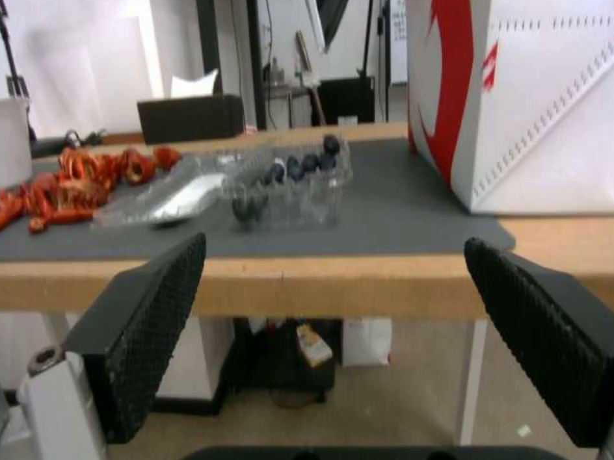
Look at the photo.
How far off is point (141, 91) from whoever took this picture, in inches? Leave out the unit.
32.0
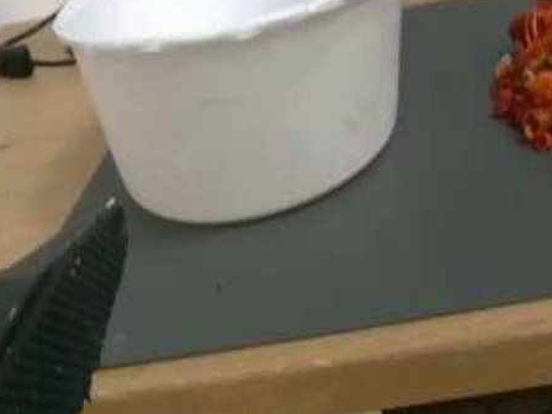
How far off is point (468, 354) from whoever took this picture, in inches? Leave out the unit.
9.6
